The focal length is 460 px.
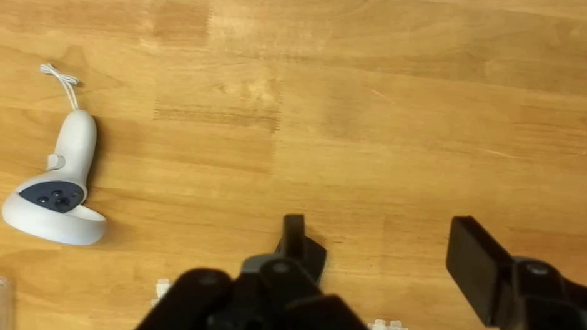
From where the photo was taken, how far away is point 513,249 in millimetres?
528

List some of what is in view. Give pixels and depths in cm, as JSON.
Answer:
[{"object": "mouse", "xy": [316, 258], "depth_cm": 51.3}]

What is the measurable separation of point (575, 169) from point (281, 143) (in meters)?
0.33

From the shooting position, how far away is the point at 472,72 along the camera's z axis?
504 millimetres

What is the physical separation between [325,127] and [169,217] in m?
0.20

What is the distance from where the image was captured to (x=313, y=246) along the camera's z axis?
512 mm

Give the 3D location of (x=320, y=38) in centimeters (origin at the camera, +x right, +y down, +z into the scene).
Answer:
(2.9, -13.4, 49.7)

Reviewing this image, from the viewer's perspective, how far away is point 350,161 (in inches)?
20.21

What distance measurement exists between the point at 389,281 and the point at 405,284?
19 millimetres

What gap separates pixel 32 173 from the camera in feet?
1.66

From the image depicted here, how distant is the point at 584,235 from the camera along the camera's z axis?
0.53m

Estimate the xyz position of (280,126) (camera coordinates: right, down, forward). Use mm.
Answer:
(-14, -42, 508)

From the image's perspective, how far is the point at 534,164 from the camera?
1.695 ft

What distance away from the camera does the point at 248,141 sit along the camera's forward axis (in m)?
0.51

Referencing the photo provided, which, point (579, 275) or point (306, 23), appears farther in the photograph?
point (579, 275)

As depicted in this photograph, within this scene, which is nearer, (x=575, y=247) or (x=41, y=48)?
(x=41, y=48)

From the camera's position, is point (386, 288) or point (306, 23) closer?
point (306, 23)

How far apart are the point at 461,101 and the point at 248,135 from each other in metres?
0.24
